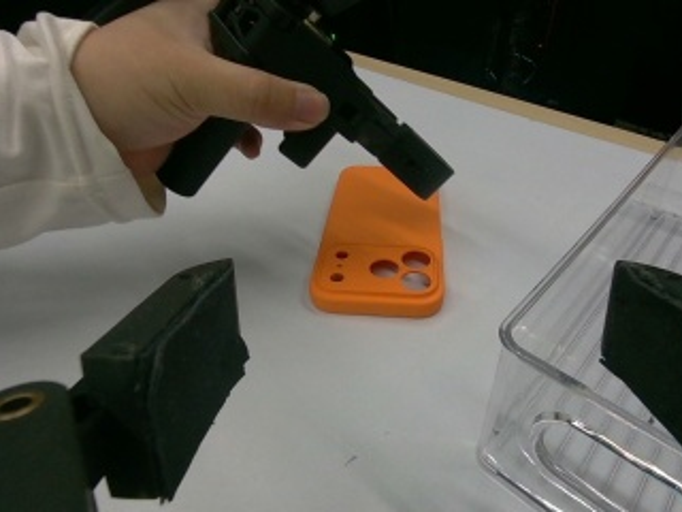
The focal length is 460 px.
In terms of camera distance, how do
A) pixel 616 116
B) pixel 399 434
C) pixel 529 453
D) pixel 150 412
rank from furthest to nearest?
pixel 616 116, pixel 399 434, pixel 529 453, pixel 150 412

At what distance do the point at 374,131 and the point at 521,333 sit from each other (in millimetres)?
123

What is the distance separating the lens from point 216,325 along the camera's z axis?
83 millimetres

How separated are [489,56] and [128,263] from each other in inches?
65.29

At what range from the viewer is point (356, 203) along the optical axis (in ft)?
1.050

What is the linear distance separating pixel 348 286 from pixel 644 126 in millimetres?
1865

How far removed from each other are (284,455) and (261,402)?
29mm

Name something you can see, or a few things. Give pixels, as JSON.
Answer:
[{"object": "clear plastic tray", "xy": [572, 310]}]

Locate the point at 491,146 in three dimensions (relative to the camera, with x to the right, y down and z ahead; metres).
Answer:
(0.138, -0.100, 0.412)

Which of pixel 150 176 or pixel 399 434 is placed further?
pixel 150 176

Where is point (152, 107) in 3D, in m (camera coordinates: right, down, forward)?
(-0.079, -0.063, 0.202)

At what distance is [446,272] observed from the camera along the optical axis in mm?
278

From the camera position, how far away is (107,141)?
0.209m

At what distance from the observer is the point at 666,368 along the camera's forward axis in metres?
0.075

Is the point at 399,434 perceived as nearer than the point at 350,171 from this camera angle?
Yes

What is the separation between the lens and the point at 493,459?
0.183 m

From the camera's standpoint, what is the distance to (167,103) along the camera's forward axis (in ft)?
0.658

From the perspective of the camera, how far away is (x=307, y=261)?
293 mm
